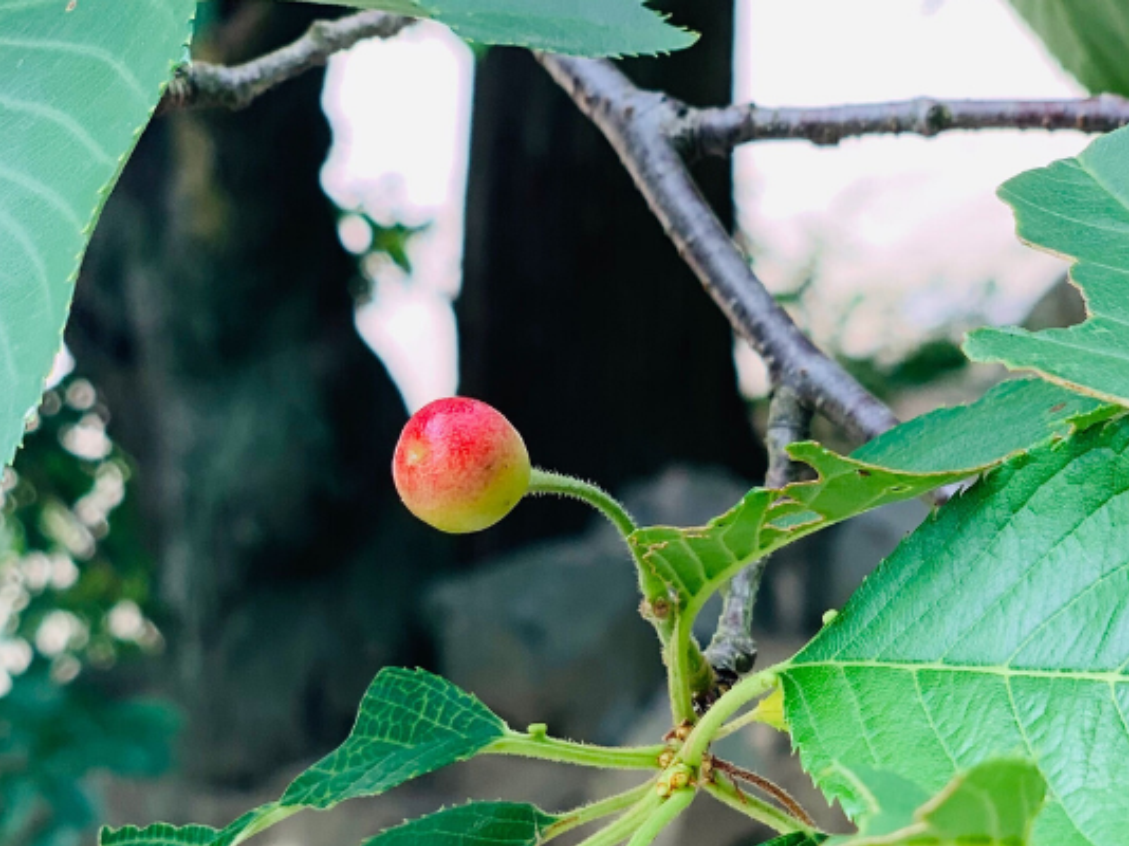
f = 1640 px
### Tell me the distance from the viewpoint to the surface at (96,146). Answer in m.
It's 0.088 m away.

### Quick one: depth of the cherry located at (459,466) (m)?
Depth: 0.111 m.

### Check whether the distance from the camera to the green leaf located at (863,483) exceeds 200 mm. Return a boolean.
false

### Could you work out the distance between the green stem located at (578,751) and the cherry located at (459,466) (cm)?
About 2.7 cm, straight-line.

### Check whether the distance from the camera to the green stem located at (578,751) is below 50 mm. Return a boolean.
false

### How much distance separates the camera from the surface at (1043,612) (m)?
Depth: 0.100 m.

